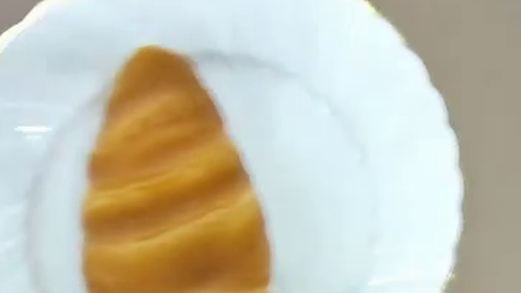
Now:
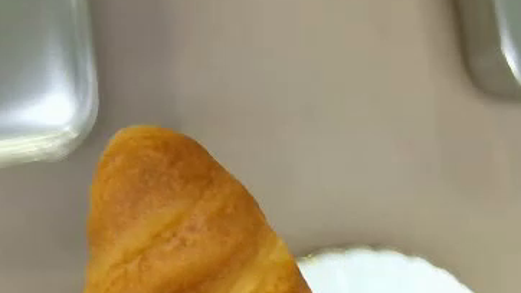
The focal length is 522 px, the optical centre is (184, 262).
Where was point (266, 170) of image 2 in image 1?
out of view
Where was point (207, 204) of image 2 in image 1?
moved
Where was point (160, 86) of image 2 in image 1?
out of view
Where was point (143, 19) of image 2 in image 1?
out of view
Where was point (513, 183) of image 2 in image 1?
out of view
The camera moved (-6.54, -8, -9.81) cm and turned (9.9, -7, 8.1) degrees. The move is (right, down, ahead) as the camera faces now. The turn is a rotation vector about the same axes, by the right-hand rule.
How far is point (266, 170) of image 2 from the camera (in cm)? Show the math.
Match in image 1: out of view, so can't triangulate
Estimated depth ≈ 28.0 cm
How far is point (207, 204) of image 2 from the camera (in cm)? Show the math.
Match in image 1: it moved, so can't triangulate
Estimated depth ≈ 10.9 cm
